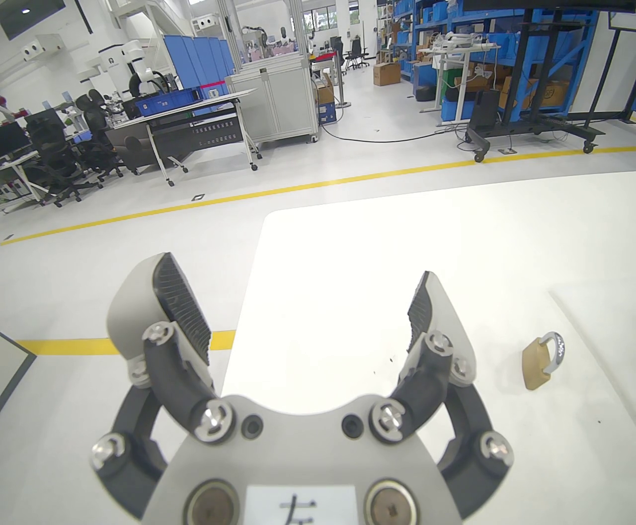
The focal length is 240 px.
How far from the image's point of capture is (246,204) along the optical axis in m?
2.115

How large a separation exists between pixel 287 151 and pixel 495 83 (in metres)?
2.389

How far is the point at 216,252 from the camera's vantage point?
5.600ft

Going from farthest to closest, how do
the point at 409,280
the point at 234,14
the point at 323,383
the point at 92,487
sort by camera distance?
the point at 234,14 > the point at 92,487 > the point at 409,280 > the point at 323,383

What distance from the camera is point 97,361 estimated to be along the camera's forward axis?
1.218m

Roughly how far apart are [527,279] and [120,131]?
4383mm

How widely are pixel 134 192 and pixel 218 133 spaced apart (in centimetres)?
137.0

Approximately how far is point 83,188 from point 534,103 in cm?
578.9

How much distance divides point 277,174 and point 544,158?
2.377m

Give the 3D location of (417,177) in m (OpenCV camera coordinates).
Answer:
(0.905, -0.715, 1.960)

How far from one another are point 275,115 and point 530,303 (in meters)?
3.195

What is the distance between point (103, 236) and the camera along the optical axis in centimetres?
221.9

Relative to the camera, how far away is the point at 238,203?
2165mm

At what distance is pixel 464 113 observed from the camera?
267.6cm

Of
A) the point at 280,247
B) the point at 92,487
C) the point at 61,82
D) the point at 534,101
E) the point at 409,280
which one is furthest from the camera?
the point at 61,82

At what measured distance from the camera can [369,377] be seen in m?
0.267

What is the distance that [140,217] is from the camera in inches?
91.80

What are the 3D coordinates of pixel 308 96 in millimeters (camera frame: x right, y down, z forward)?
(-6, -1926, 2690)

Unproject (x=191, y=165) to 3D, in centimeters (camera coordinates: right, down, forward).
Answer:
(-161.1, -133.5, 319.5)

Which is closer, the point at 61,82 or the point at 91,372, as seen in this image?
the point at 91,372

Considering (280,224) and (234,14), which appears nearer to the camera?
(280,224)

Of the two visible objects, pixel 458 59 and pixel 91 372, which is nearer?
pixel 91 372

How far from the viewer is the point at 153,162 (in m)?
3.346
